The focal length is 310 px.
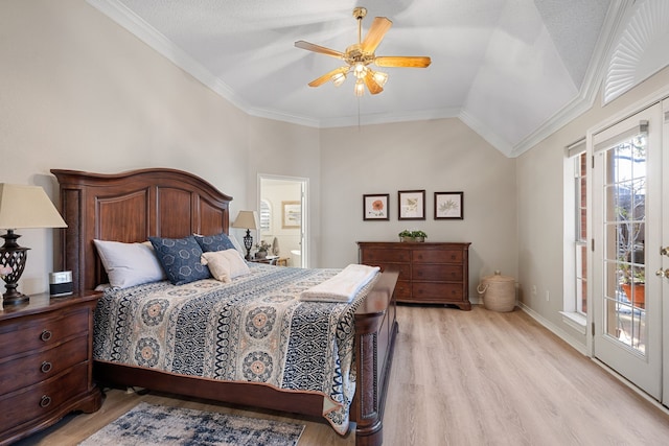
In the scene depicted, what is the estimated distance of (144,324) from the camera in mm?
1982

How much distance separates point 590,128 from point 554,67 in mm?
641

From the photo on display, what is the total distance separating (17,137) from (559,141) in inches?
187

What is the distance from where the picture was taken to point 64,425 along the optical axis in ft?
6.07

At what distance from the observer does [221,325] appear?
72.3 inches

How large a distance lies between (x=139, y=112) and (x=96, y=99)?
398mm

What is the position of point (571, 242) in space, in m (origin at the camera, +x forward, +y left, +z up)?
(3.34, -2.55, -0.21)

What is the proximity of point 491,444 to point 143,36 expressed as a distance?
13.6 feet

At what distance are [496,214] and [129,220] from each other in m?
4.75

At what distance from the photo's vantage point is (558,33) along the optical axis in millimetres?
2502

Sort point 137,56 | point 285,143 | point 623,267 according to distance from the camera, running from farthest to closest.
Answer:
point 285,143
point 137,56
point 623,267

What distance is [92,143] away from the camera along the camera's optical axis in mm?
2496

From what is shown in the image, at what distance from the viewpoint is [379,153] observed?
5203 millimetres

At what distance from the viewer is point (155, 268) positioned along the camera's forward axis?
98.7 inches

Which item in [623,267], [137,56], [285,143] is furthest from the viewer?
[285,143]

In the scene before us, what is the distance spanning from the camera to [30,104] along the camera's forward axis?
6.82 feet

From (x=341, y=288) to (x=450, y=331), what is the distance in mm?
2080

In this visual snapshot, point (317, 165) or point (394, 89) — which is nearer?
point (394, 89)

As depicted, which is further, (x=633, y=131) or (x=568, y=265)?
(x=568, y=265)

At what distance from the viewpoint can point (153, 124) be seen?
3.05 m

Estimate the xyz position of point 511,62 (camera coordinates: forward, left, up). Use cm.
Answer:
(315, -180, 163)

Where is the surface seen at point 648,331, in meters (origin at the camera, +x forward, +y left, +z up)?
(2.12, -2.15, -0.74)
